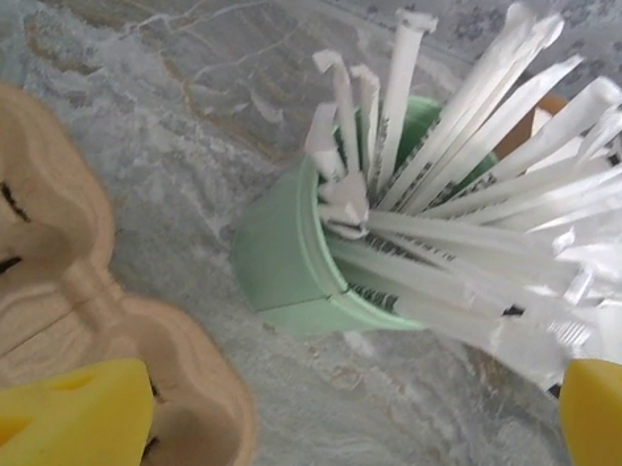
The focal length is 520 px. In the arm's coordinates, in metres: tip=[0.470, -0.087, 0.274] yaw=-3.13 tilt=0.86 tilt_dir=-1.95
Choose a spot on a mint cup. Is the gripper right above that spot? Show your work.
Mint cup: pixel (293, 284)
Spot straight below the gripper: (211, 376)
Error right in the image: about 0.034 m
Error up in the image: about 0.043 m
Image right, in the arm's axes = (cos(yaw), sin(yaw)) = (cos(-3.13), sin(-3.13)) = (-1.000, -0.012)
Image up, in the arm's axes = (-sin(yaw), cos(yaw)) = (0.012, -1.000)
Move = error right * image right + error up * image up = 0.034 * (-1.000, -0.012) + 0.043 * (0.012, -1.000) = (-0.033, -0.043) m
New position = tip + move = (0.470, -0.087) + (-0.033, -0.043) = (0.437, -0.130) m
Distance to move = sqrt((-0.033)^2 + (-0.043)^2) = 0.054 m
Lined up (within 0.02 m)? 0.054 >= 0.02, so no
